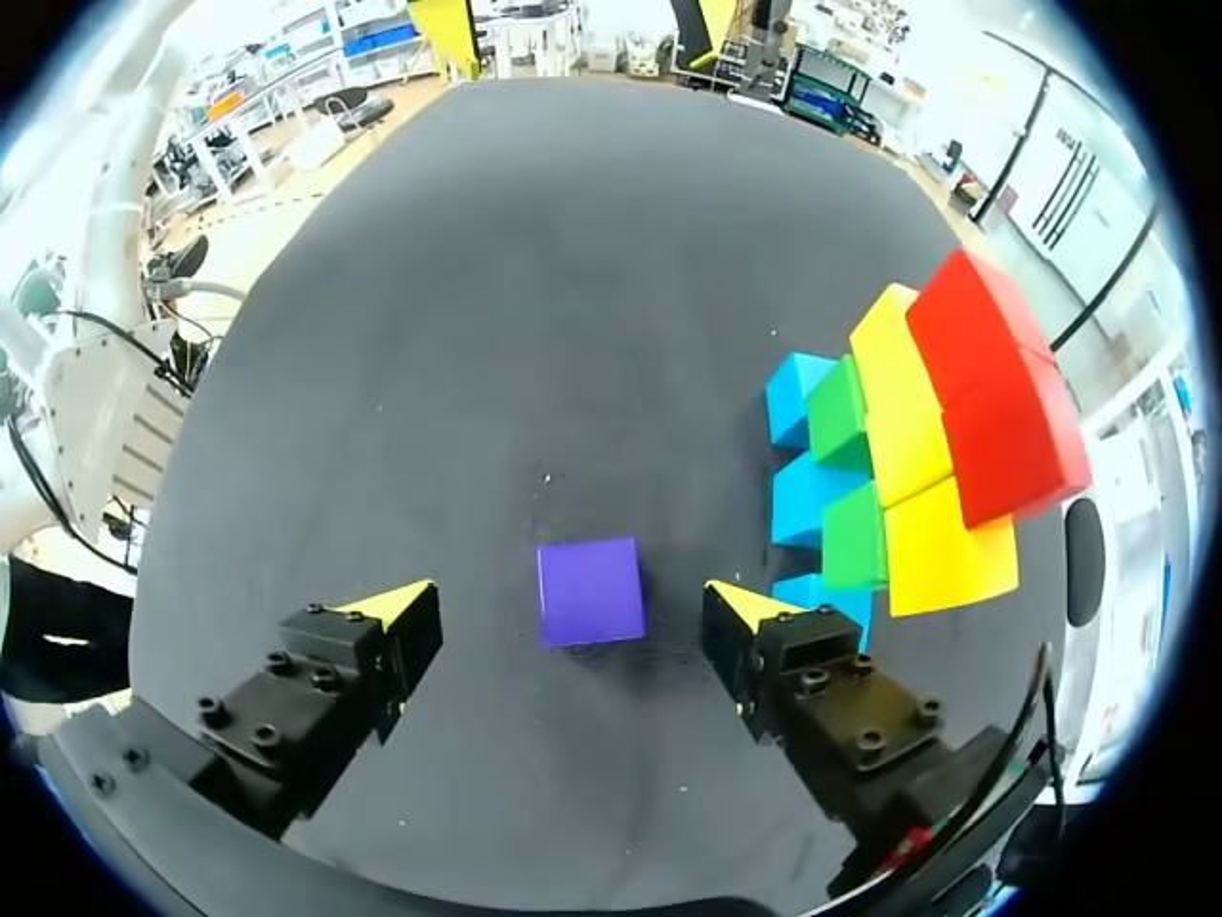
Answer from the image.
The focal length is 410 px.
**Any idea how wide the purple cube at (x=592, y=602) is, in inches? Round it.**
Around 1 inch

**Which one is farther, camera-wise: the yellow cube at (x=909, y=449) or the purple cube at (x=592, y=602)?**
The purple cube

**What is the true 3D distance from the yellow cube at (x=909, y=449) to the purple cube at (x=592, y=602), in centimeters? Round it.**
Around 10 centimeters

